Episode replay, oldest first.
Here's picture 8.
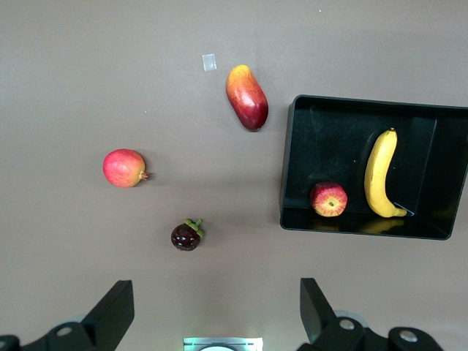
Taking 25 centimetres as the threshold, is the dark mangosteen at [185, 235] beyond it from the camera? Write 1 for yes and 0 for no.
1
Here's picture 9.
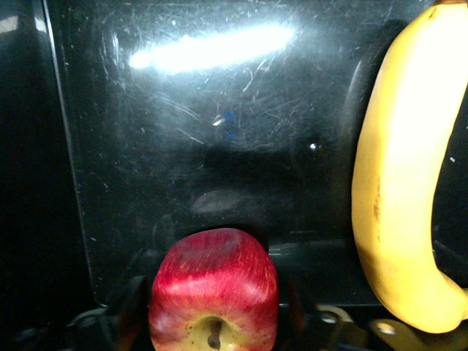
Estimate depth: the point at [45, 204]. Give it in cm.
15.8
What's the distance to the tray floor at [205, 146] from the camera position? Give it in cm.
17.0
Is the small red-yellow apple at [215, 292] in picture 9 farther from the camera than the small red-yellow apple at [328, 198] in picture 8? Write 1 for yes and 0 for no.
0
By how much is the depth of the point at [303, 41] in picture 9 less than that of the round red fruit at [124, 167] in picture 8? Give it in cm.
38.4
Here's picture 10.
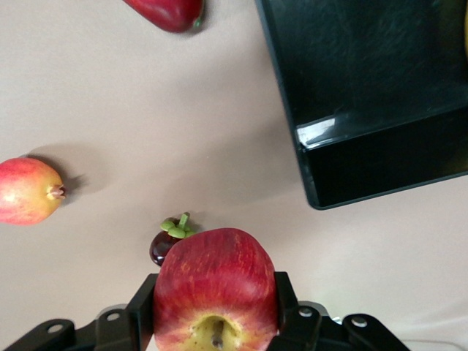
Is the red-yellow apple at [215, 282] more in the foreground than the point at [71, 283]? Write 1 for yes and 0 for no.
1
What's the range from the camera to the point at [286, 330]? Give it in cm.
9.8
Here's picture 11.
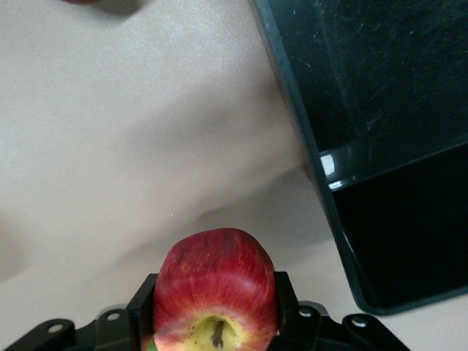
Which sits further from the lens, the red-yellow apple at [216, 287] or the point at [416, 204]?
point at [416, 204]
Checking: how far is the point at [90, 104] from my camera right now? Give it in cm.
18.4
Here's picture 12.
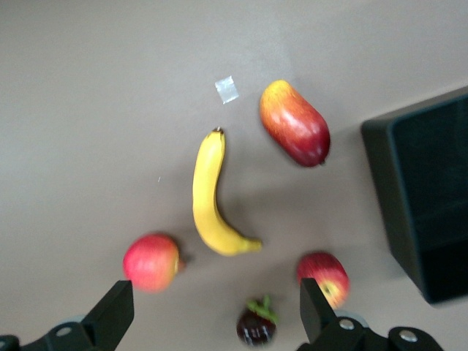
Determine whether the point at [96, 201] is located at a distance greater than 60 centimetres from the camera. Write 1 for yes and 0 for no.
0
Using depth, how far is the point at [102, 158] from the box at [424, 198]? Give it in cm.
47.9
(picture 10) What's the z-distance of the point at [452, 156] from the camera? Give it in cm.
25.1
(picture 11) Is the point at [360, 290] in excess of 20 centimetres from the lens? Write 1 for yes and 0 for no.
0
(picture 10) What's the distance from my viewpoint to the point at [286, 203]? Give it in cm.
37.8
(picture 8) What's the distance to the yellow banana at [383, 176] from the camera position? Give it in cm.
56.2
